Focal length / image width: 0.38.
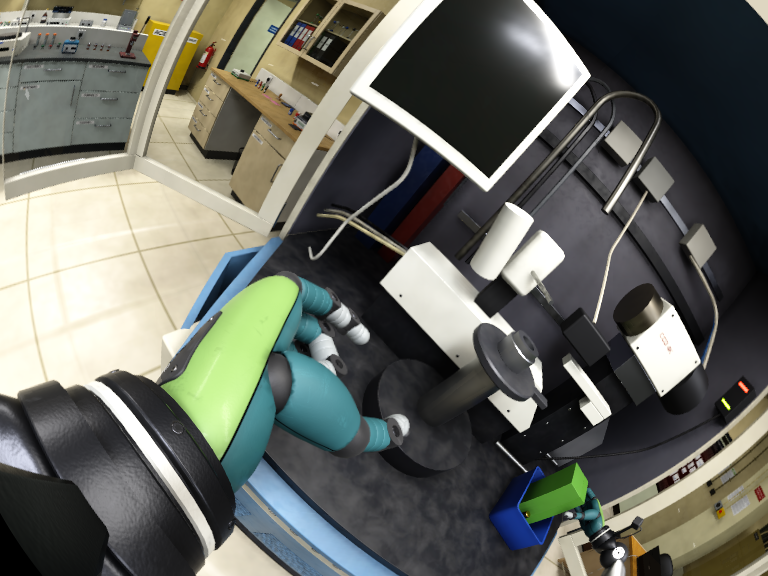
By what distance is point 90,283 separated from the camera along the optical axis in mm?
1056

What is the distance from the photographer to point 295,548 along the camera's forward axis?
0.599 metres

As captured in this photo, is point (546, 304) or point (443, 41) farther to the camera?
point (546, 304)

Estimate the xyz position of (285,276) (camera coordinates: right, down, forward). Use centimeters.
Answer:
(-4.8, -0.6, 13.6)

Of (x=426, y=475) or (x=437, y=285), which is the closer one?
(x=426, y=475)

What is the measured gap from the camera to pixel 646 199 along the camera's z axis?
2.238 ft

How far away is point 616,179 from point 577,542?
4.014 feet

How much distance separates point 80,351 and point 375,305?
1.479 metres

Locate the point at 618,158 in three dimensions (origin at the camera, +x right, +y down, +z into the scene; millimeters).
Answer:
(756, -417, 660)

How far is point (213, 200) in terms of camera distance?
70.9 centimetres

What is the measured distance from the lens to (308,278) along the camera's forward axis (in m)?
0.758

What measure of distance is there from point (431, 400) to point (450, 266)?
13.65 inches

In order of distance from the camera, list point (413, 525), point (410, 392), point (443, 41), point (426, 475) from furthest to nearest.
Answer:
point (410, 392) > point (426, 475) > point (413, 525) > point (443, 41)

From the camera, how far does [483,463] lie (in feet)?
2.146

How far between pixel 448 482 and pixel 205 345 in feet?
2.177

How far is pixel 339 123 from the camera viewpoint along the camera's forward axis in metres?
2.373

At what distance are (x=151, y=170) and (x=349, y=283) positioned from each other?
0.710 meters

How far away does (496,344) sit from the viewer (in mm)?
496

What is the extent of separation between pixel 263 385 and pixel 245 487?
0.596 metres

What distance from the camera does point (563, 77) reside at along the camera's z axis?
0.342 m

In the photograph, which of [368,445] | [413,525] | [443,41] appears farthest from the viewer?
[413,525]

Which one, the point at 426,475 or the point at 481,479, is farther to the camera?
the point at 481,479

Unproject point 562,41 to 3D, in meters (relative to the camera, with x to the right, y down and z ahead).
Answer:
(0.299, -0.414, 0.298)
